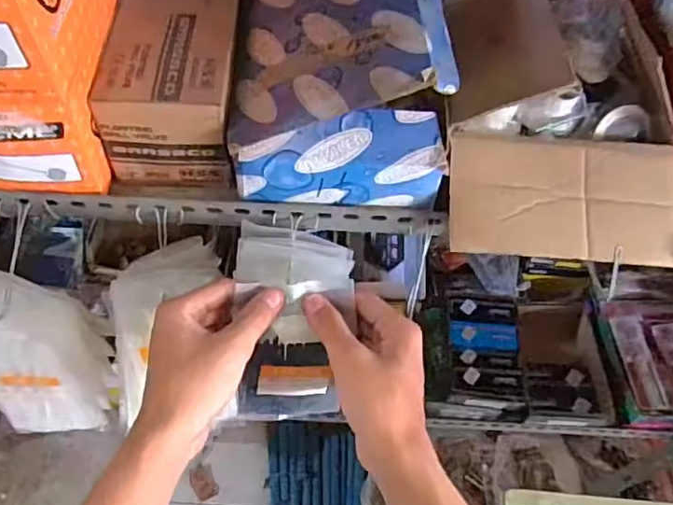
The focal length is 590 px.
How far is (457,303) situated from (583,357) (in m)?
0.25

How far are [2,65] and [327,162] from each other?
0.25 m

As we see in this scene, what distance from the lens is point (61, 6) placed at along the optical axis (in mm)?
396

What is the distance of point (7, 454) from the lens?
4.477ft

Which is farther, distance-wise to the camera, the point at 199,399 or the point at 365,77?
the point at 365,77

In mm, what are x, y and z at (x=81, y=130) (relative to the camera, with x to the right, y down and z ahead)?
(-207, -99, 458)

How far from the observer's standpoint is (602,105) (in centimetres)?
55.6

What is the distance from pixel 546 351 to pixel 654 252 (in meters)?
0.63

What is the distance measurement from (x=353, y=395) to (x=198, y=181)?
251 millimetres

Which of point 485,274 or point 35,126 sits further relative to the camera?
point 485,274

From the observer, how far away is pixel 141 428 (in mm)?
374

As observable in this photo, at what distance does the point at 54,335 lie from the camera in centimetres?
55.2

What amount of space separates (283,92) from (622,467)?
1213 mm

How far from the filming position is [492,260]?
3.576 feet

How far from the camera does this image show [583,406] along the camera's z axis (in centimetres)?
103.2

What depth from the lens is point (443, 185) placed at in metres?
0.52

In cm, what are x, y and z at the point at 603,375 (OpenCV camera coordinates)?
(44.4, 20.4, 102.9)

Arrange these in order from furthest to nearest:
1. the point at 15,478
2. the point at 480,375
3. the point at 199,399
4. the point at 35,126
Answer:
the point at 15,478, the point at 480,375, the point at 35,126, the point at 199,399

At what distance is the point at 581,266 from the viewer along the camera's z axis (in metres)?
1.10

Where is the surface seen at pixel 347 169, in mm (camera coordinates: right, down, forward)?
(8, -70, 491)

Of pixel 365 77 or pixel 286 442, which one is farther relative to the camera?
pixel 286 442

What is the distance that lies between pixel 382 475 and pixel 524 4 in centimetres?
43.8

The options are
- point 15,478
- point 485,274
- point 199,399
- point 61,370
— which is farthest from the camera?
point 15,478
